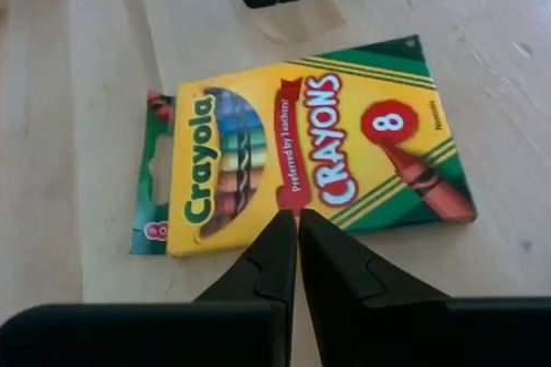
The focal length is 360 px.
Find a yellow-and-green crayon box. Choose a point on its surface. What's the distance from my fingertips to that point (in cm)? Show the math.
Where the fingertips would meet: pixel (303, 228), depth ≈ 10.9 cm
Yellow-and-green crayon box: pixel (313, 132), depth ≈ 12.2 cm
Forward = object depth − fingertip depth = 12.2 − 10.9 = 1.3 cm
Right of the fingertips ≈ 0.5 cm
Down from the fingertips ≈ -3.0 cm
Total distance = √(forward² + right² + down²) = √(1.3² + 0.5² + (-3.0)²) = 3.3 cm
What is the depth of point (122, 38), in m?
0.190
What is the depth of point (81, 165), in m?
0.158
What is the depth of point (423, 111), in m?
0.115
